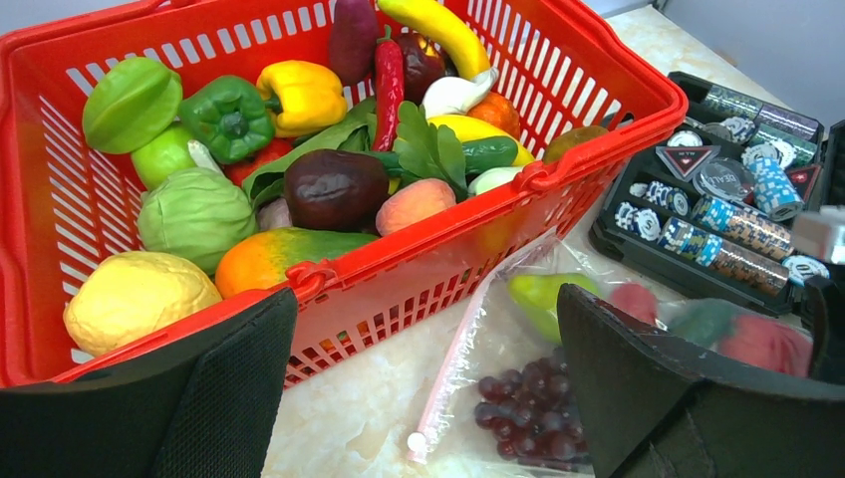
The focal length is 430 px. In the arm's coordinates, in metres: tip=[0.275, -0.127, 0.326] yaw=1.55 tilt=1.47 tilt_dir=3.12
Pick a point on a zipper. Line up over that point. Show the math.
Zipper: at (457, 353)
Going straight down, the gripper lands at: (426, 441)
Gap right in the image: about 0.029 m
Gap up in the image: about 0.071 m
Image right, in the arm's axes = (cos(yaw), sin(yaw)) = (cos(1.55), sin(1.55)) = (0.021, 1.000)
Image up, in the arm's axes = (-sin(yaw), cos(yaw)) = (-1.000, 0.021)
Move = gap right * image right + gap up * image up = 0.029 * (0.021, 1.000) + 0.071 * (-1.000, 0.021) = (-0.070, 0.030) m
Target = tip + move = (0.275, -0.127) + (-0.070, 0.030) = (0.205, -0.097) m
Distance to move = sqrt((-0.070)^2 + 0.030^2) = 0.076 m
Already lined up (within 0.02 m)? 0.076 >= 0.02, so no
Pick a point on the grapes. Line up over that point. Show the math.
Grapes: at (523, 399)
Going straight down, the gripper lands at: (426, 441)
Gap right in the image: about 0.087 m
Gap up in the image: about 0.032 m
Image right, in the arm's axes = (cos(yaw), sin(yaw)) = (cos(1.55), sin(1.55)) = (0.021, 1.000)
Image up, in the arm's axes = (-sin(yaw), cos(yaw)) = (-1.000, 0.021)
Move = gap right * image right + gap up * image up = 0.087 * (0.021, 1.000) + 0.032 * (-1.000, 0.021) = (-0.030, 0.088) m
Target = tip + move = (0.275, -0.127) + (-0.030, 0.088) = (0.245, -0.039) m
Distance to move = sqrt((-0.030)^2 + 0.088^2) = 0.093 m
Already lined up (within 0.02 m)? 0.093 >= 0.02, so no
